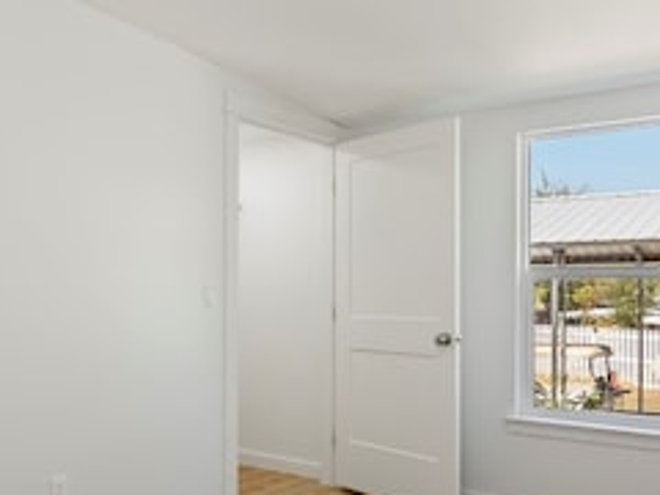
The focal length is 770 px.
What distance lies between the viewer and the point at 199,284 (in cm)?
369

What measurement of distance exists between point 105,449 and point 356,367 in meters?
1.75

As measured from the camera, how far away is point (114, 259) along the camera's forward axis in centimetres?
324

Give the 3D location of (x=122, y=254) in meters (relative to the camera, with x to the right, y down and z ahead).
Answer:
(-0.91, 0.03, 3.29)

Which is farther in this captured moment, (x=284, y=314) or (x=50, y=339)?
(x=284, y=314)

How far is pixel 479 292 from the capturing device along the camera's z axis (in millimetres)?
4355

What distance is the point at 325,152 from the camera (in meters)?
4.82

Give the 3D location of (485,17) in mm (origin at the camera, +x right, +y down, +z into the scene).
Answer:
(602, -905, 3179)

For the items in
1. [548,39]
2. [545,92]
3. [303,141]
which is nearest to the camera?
[548,39]

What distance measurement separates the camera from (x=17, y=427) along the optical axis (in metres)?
2.80

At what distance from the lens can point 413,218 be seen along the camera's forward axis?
4.23 metres

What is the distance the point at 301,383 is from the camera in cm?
495

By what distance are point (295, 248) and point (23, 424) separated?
2.48m

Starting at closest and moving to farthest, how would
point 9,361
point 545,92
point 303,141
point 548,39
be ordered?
point 9,361
point 548,39
point 545,92
point 303,141

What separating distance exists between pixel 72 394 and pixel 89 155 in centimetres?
98

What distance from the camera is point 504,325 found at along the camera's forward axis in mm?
4268

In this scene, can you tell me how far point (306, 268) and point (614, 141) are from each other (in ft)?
6.36

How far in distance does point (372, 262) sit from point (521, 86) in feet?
4.01

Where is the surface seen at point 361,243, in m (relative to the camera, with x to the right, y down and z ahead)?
(0.17, -0.02, 4.51)

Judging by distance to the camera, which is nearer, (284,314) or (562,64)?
(562,64)

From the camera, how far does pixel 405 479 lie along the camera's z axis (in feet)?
13.7

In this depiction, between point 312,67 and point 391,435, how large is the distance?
6.64ft
